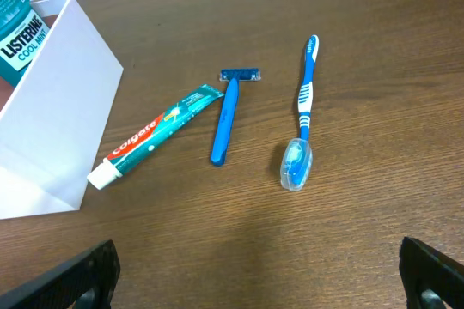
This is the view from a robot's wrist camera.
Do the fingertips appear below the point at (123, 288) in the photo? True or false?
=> false
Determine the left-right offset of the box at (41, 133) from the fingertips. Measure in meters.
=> left 0.164 m
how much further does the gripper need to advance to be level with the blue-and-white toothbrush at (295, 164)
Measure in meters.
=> about 0.113 m
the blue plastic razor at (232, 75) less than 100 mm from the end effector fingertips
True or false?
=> false
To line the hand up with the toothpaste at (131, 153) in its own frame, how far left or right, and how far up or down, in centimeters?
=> left 10.7 cm and down 3.0 cm
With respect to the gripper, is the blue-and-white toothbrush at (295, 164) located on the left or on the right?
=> right
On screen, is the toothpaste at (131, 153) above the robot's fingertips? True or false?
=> true
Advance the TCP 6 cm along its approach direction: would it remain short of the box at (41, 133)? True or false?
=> true
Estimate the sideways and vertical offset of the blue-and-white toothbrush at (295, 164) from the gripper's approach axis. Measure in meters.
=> right 0.031 m and down 0.022 m
